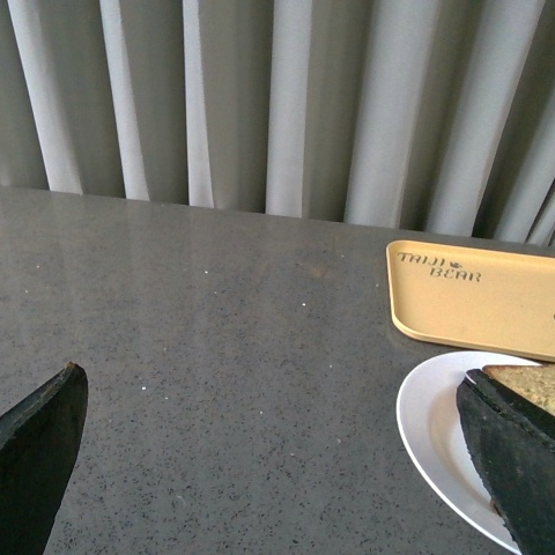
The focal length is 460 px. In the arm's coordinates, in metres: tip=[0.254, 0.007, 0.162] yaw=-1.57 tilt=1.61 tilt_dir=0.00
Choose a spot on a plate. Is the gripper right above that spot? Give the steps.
Plate: at (429, 424)
Where the gripper would land: below the image
Gap right in the image ~ 0.160 m
Gap up in the image ~ 0.195 m
Image right, in the arm's axes = (cos(yaw), sin(yaw)) = (cos(-1.57), sin(-1.57)) = (0.001, -1.000)
Image up, in the arm's axes = (-sin(yaw), cos(yaw)) = (1.000, 0.001)
Move = gap right * image right + gap up * image up = 0.160 * (0.001, -1.000) + 0.195 * (1.000, 0.001) = (0.195, -0.160) m
Target = tip + move = (0.254, 0.007) + (0.195, -0.160) = (0.449, -0.153) m
Length of the move = sqrt(0.195**2 + (-0.160)**2) = 0.252 m
Lined up (within 0.02 m)? 0.252 >= 0.02, so no
